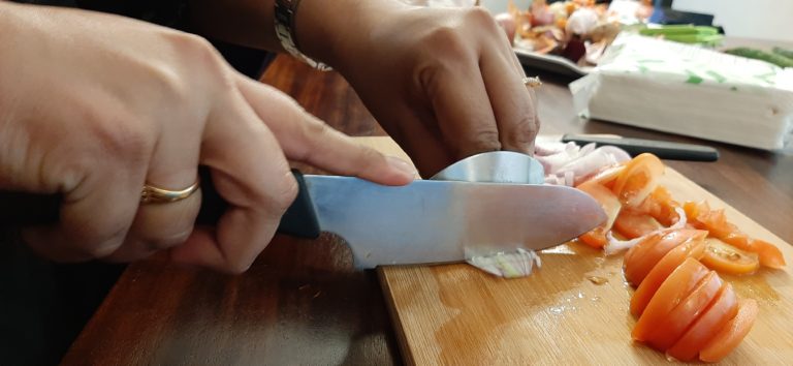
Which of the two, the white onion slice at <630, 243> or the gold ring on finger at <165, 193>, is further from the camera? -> the white onion slice
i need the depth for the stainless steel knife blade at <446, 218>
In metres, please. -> 0.377 m
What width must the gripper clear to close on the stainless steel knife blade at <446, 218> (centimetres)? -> 4.0 cm
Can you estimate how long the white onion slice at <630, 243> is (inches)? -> 1.9 in
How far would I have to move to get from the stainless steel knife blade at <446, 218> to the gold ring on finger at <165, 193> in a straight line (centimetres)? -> 15.3 cm
